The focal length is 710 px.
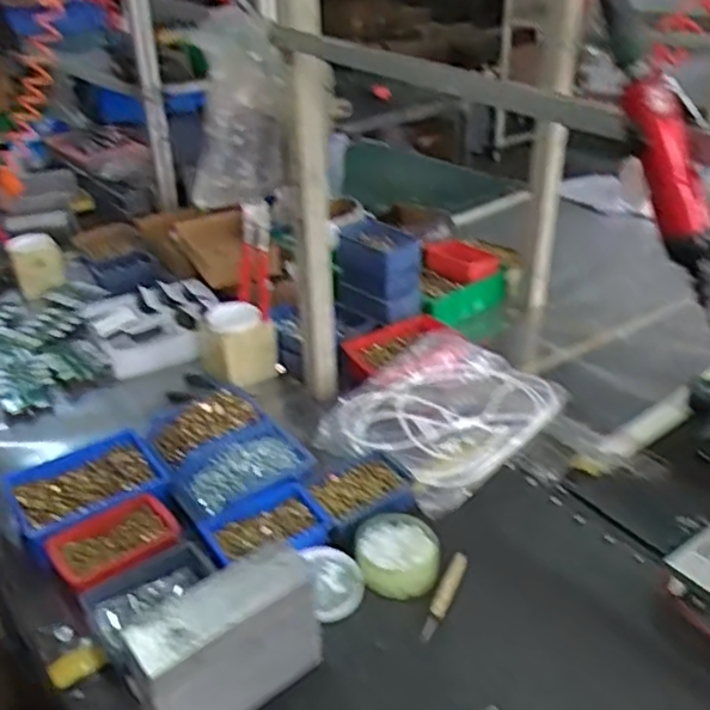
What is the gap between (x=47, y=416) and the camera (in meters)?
1.21

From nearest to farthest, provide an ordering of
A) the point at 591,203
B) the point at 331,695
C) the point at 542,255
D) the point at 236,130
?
the point at 331,695 < the point at 236,130 < the point at 542,255 < the point at 591,203

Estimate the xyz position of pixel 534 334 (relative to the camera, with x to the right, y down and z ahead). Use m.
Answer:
(0.376, -0.044, 1.501)

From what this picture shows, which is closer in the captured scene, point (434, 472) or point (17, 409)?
point (434, 472)

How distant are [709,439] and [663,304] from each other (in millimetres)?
502

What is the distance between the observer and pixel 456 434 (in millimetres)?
1101

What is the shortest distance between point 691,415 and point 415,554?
1.818ft

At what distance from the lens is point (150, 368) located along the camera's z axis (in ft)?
4.32

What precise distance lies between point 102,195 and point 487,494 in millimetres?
1516

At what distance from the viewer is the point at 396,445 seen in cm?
107.3

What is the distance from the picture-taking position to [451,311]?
55.67 inches

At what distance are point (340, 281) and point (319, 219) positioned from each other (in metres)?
0.29

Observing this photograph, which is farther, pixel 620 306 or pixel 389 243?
pixel 620 306

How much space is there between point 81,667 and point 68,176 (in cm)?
155.6

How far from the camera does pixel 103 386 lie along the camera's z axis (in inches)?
50.34

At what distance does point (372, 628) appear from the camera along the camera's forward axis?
0.83 metres

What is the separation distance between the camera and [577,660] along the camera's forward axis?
2.535 feet

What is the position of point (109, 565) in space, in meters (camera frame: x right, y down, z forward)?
(-0.297, 0.255, 0.858)

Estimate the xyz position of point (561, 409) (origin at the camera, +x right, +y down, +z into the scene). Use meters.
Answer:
(0.334, 0.088, 1.163)

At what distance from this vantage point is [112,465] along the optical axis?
1.01 metres

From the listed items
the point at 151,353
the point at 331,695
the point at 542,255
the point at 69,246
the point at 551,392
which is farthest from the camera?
the point at 69,246

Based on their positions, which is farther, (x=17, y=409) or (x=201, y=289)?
(x=201, y=289)

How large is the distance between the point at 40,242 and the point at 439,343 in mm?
938
